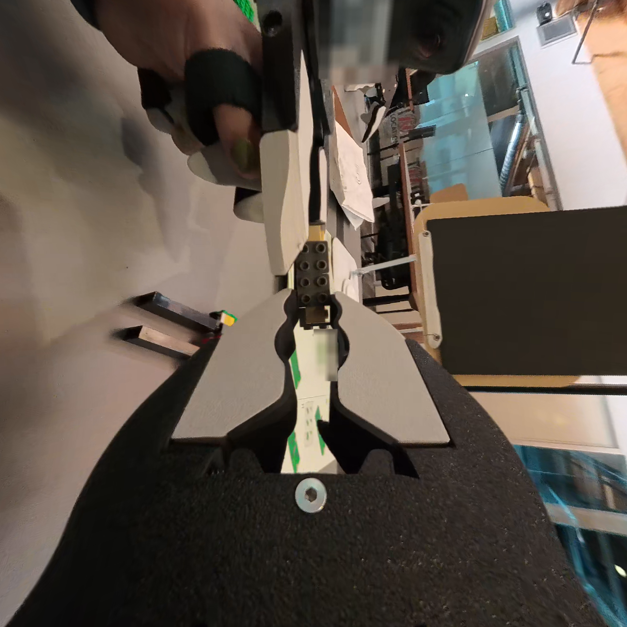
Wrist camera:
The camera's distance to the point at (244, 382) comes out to 3.0 inches.
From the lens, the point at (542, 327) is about 16.8 inches away.
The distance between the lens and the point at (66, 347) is 5.1 inches.
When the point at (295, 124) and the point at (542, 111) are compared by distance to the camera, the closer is the point at (295, 124).
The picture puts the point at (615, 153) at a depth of 123.6 inches.
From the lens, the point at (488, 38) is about 163.1 inches away.
